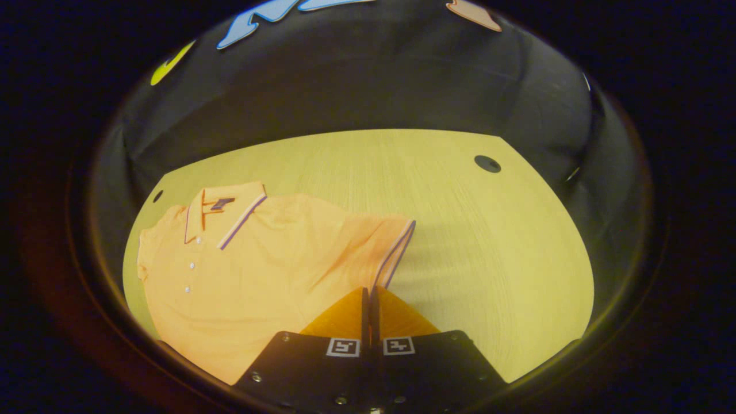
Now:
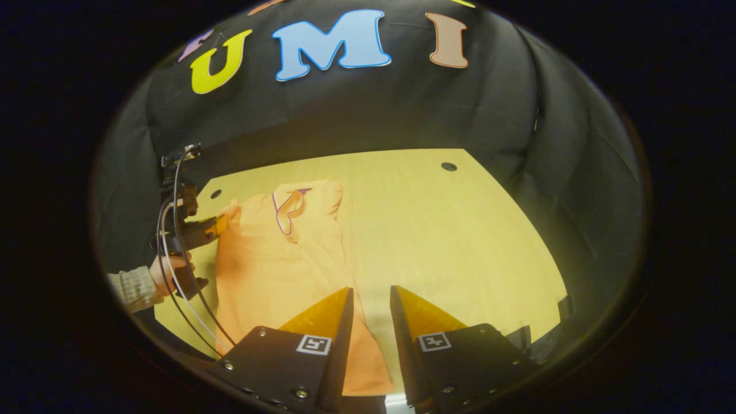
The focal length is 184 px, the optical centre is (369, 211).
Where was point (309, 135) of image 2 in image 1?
[252, 106]
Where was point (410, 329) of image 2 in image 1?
on the gripper
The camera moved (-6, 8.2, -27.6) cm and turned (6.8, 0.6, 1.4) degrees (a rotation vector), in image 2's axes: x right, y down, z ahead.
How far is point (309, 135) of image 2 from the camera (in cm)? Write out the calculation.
Match in image 1: (252, 106)
Lens distortion: too large to triangulate
Depth by eye ~ 60.1 cm
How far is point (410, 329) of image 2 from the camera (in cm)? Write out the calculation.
Match in image 1: it moves with the camera, so can't triangulate
Depth by eye ~ 8.5 cm
